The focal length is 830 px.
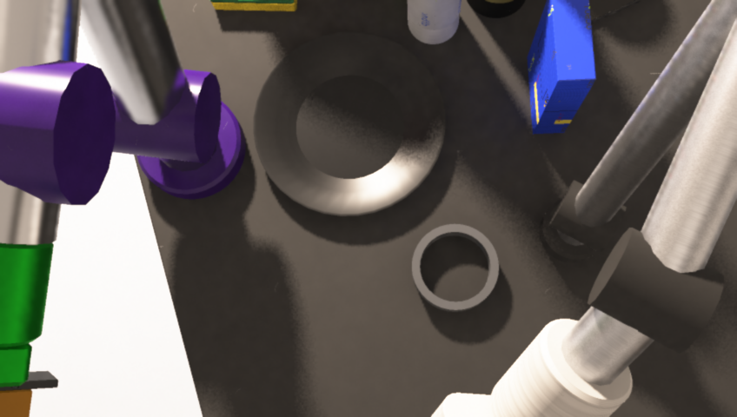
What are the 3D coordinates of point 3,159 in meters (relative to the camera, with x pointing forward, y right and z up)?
(0.489, -0.215, 0.029)

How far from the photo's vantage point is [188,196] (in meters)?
0.931

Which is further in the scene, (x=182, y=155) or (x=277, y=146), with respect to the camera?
(x=277, y=146)

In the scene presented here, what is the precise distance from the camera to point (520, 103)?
94.9 centimetres

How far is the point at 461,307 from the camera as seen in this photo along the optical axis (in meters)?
0.881

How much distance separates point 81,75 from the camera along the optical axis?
508mm

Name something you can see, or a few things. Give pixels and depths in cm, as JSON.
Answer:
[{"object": "plate", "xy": [348, 123], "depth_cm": 95.1}, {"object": "box", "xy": [561, 64], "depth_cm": 77.7}]

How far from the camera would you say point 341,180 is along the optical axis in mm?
937

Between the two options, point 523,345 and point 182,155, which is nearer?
point 182,155

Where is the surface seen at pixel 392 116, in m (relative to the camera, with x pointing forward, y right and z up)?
(0.950, 0.027, 0.105)

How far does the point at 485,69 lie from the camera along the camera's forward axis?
0.960m

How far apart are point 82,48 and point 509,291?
147.1 cm

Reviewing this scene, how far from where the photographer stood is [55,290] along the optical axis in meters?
1.887

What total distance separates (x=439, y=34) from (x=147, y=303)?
3.834 feet

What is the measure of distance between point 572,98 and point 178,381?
128.1 centimetres

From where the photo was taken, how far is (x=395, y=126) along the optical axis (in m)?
0.947

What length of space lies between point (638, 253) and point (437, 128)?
0.487 metres

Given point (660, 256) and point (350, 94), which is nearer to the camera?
point (660, 256)
